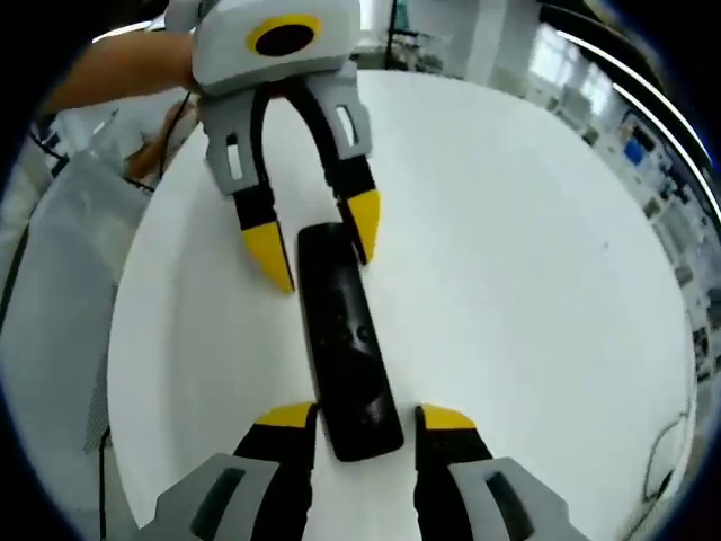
Depth check: is the spot at (368, 222) in front of the spot at (293, 250) from the camera's point of view?
Options: No | Yes
Answer:
Yes
Depth check: is the spot at (386, 398) in front of the spot at (223, 290) from the camera's point of view?
Options: Yes | No
Answer:
Yes
Depth check: is the spot at (305, 143) in front of the spot at (291, 179) from the camera's point of view?
Options: No | Yes
Answer:
No
What's the z-distance of the spot at (536, 167) from the camera?
Options: 4.2 cm | 14.2 cm | 7.7 cm | 25.9 cm
Answer:
25.9 cm
What's the as-the-crow-flies distance from the spot at (368, 222) to the spot at (536, 167)?
Options: 32.4 cm | 16.4 cm | 23.1 cm
Answer:
32.4 cm
